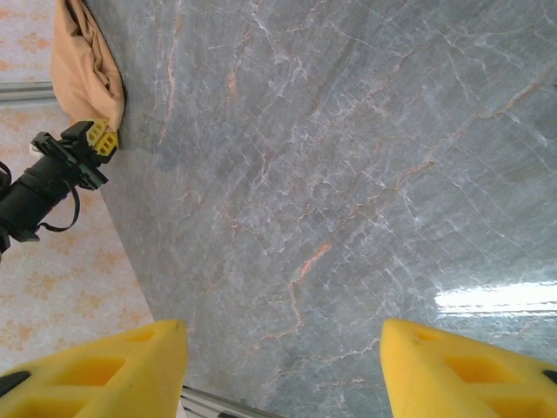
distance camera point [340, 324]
29.7 cm.
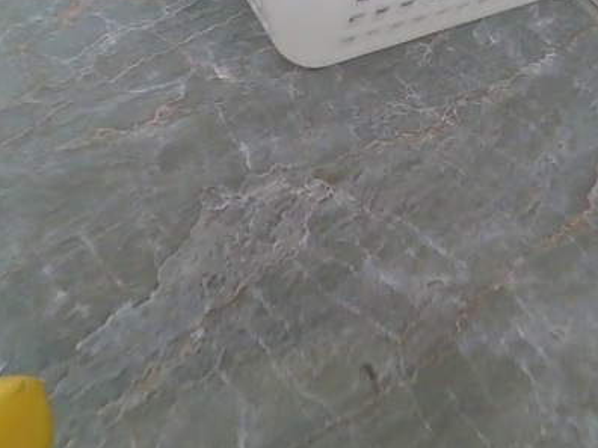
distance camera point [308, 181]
21.4 cm.
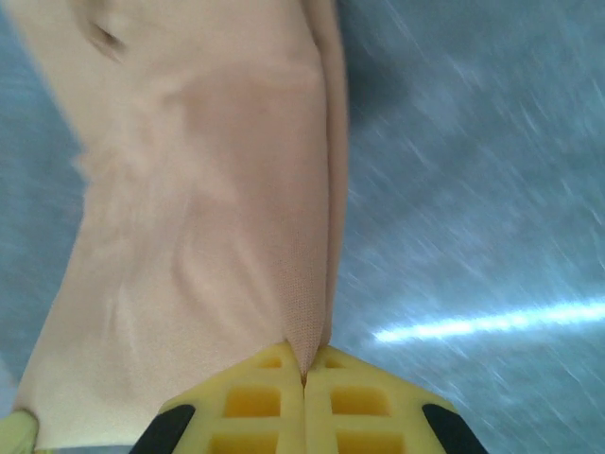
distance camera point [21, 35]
26.6 cm.
